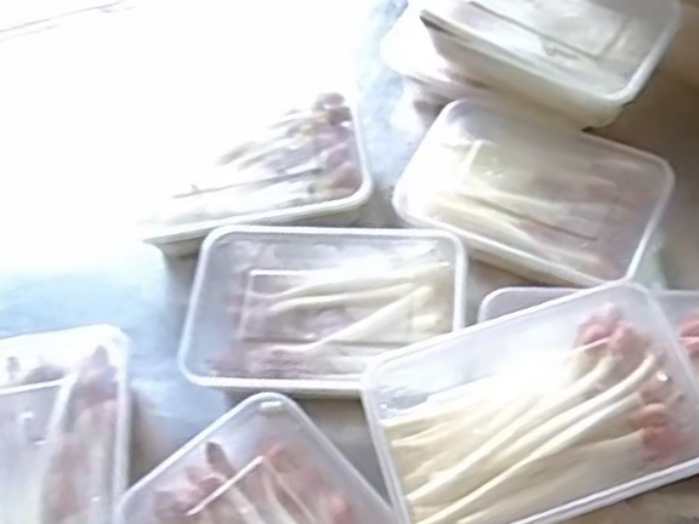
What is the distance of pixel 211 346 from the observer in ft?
1.699

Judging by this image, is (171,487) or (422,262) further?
(422,262)

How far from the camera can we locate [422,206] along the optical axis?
54.7cm

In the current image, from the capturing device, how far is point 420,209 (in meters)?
0.546

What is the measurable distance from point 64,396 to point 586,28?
0.394m

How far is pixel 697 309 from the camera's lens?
477 mm

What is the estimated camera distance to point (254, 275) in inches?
21.08

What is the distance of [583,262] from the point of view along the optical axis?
513 mm

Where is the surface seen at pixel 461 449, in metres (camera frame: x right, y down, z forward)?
(0.057, 0.094, 0.418)

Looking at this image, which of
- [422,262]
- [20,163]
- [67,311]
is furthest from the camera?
[20,163]

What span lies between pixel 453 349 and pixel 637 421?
10.7 centimetres

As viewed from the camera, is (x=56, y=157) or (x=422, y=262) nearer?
(x=422, y=262)

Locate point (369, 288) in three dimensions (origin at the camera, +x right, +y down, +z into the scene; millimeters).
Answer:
(13, 16, 520)

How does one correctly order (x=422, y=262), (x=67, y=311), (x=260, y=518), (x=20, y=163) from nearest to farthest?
1. (x=260, y=518)
2. (x=422, y=262)
3. (x=67, y=311)
4. (x=20, y=163)

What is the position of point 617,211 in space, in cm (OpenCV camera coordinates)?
(17.2, -3.3, 52.6)

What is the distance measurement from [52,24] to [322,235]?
31.7 cm

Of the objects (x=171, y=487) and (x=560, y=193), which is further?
(x=560, y=193)

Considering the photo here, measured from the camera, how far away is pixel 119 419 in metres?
0.494

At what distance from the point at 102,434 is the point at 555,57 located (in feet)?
1.168

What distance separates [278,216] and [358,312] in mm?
86

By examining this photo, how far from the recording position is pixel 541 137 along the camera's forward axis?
567 millimetres

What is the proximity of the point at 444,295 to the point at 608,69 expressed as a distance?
181mm

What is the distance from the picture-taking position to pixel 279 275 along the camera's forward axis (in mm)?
533
